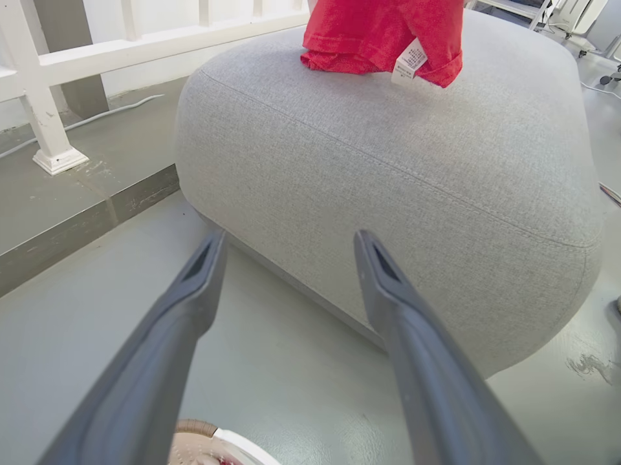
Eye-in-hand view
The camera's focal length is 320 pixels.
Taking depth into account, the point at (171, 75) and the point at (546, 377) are 115.3 cm apart.
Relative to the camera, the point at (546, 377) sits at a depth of 57.1 cm.
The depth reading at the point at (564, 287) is 31.4 cm.
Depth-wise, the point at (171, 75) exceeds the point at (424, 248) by 56.8 cm.
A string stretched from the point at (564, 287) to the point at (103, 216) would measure 65.8 cm.
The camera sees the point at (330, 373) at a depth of 49.1 cm.
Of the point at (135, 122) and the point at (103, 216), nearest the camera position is the point at (103, 216).
